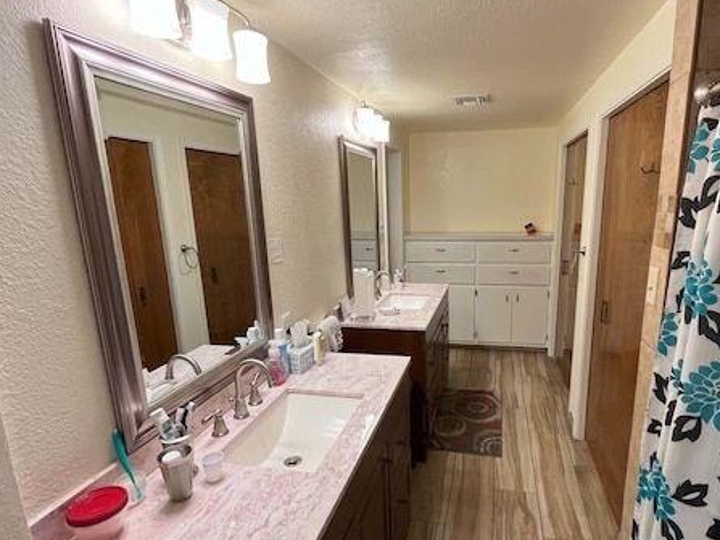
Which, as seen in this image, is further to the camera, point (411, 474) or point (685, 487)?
point (411, 474)

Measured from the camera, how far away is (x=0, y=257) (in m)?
0.88

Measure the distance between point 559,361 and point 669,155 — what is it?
113 inches

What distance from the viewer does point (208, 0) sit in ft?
4.08

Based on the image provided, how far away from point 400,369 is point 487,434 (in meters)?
1.32

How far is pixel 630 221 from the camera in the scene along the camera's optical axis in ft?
5.60

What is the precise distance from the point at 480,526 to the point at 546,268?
8.51 ft

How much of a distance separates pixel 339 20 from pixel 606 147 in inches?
61.6

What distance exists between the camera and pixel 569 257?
322 centimetres

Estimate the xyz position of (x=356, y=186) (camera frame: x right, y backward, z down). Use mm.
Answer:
(7, -2781, -558)

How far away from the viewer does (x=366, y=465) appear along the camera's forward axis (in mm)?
1241

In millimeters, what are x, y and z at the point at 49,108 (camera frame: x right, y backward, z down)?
(-645, -975, -337)

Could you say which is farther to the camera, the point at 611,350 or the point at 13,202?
the point at 611,350

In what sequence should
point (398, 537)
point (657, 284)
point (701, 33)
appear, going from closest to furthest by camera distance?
point (701, 33), point (657, 284), point (398, 537)

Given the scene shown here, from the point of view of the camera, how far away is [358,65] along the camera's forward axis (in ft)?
6.91

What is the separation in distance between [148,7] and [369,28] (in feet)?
2.79

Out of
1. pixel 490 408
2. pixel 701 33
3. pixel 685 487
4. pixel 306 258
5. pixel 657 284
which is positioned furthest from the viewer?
pixel 490 408

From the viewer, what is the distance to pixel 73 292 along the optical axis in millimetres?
1013

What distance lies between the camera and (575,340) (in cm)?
256

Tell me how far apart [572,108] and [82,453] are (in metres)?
3.44

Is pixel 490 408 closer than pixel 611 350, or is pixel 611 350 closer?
pixel 611 350

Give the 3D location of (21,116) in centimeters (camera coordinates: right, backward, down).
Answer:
(-66, -93, -30)

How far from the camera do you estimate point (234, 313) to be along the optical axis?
160 cm
